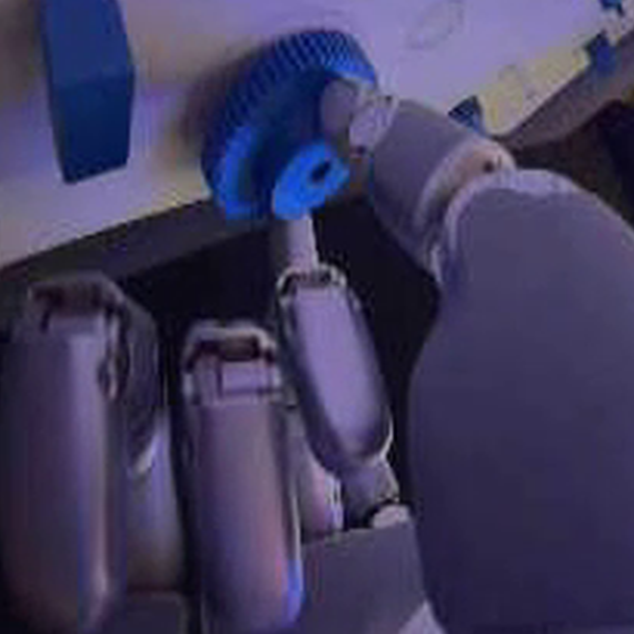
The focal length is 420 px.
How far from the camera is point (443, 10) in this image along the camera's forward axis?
5.02 inches

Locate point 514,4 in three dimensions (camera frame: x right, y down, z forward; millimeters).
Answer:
(80, -108, 144)

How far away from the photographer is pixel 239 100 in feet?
0.353

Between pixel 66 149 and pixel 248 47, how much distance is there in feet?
0.192

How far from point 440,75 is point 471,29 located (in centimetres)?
3.0

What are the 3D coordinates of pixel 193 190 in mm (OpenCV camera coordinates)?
(-45, -36, 147)

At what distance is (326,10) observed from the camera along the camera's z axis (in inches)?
4.03

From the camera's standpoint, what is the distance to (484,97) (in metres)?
0.230

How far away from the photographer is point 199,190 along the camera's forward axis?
0.491 ft

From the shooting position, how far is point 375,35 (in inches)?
4.88

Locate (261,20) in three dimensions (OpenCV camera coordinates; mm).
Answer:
(-16, -58, 94)

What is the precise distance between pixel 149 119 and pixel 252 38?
3.2 centimetres

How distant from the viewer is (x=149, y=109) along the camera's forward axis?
101mm

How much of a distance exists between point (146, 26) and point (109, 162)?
0.094 ft

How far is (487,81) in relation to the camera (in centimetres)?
21.1

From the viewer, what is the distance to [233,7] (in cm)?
8.6
